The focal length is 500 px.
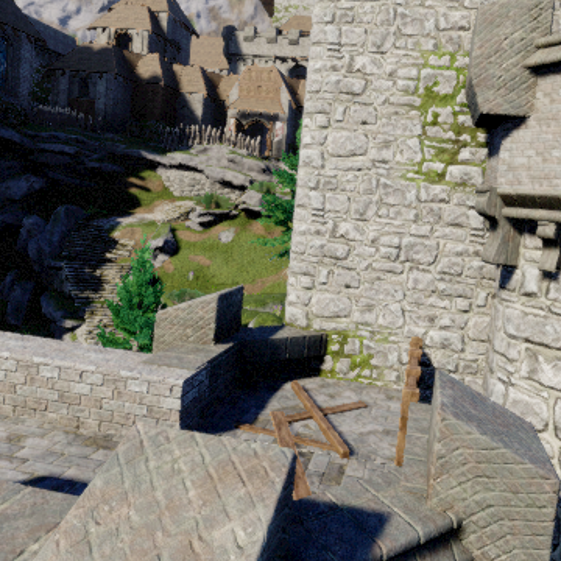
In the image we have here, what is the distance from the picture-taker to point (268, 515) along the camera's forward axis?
352 centimetres

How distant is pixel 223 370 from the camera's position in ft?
32.0

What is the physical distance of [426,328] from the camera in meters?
10.7

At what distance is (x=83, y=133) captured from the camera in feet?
146

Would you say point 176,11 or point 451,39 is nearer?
point 451,39

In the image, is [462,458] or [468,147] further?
[468,147]

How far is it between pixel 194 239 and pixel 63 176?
1293 cm

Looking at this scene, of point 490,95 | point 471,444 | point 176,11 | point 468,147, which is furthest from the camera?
point 176,11

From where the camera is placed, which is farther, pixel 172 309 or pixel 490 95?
pixel 172 309

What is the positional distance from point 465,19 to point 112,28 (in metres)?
53.9

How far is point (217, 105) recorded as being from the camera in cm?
5451

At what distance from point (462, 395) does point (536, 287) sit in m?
3.81

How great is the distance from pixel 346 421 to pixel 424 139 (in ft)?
19.6

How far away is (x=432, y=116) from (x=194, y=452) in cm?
866

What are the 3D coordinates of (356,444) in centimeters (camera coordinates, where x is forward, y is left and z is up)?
(845, -132, -273)

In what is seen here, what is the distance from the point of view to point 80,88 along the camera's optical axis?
49.8 meters

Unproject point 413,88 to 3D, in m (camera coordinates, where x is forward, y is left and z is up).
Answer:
(10.12, -2.88, 4.14)

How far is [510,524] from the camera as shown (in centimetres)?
474

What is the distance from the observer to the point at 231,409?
380 inches

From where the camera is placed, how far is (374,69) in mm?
10316

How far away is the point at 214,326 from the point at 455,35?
7.74 metres

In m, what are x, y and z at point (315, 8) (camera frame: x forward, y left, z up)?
(10.69, -0.82, 6.06)

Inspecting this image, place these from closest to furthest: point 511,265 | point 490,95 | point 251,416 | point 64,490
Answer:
point 64,490
point 490,95
point 511,265
point 251,416
